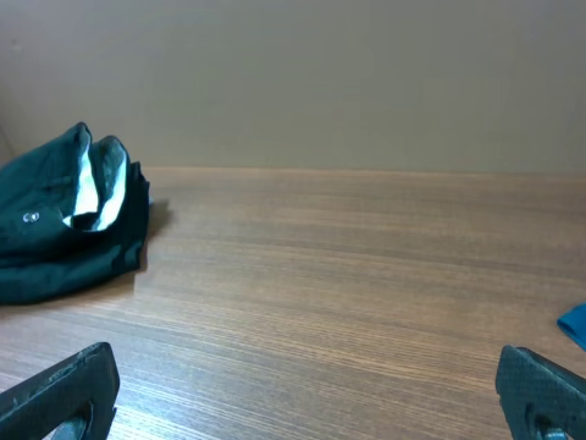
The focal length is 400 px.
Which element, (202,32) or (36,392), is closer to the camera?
(36,392)

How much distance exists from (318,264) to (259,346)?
0.123 metres

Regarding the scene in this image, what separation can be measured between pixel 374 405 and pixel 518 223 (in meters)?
0.292

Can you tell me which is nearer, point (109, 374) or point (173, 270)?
point (109, 374)

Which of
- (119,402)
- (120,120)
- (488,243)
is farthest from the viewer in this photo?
(120,120)

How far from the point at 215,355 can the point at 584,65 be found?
1.755ft

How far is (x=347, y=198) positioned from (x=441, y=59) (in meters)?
0.226

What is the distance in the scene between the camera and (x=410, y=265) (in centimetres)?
40.9

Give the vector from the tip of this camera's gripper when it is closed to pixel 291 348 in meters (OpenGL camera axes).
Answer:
(-0.007, -0.075, -0.244)

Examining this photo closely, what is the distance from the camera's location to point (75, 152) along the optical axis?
55.3cm

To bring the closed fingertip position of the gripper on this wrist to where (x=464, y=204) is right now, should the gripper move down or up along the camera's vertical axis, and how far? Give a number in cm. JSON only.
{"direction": "up", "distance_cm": 5.4}

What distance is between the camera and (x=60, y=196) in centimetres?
54.1

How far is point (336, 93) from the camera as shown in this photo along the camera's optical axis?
1.955 feet

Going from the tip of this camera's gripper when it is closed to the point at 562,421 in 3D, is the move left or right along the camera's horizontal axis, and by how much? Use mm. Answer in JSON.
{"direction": "right", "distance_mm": 45}

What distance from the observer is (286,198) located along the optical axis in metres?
0.594

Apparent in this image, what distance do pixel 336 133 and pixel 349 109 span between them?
0.046 metres

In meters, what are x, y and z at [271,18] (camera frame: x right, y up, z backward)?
(-0.030, 0.292, -0.576)

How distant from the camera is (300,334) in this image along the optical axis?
351 mm

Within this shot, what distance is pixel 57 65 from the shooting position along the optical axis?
0.771 metres

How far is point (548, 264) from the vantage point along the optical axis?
37.6 cm

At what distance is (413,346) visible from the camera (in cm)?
31.9

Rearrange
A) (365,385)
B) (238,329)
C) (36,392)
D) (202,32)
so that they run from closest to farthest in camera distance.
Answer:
(36,392) < (365,385) < (238,329) < (202,32)

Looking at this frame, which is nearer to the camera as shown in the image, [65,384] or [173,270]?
[65,384]

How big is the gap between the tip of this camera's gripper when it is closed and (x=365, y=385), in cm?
22.5

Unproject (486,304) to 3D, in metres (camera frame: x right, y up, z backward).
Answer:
(0.173, -0.076, -0.344)

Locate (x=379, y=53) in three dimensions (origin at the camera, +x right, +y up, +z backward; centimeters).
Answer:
(12.1, 23.3, -54.5)

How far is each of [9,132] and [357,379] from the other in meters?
0.981
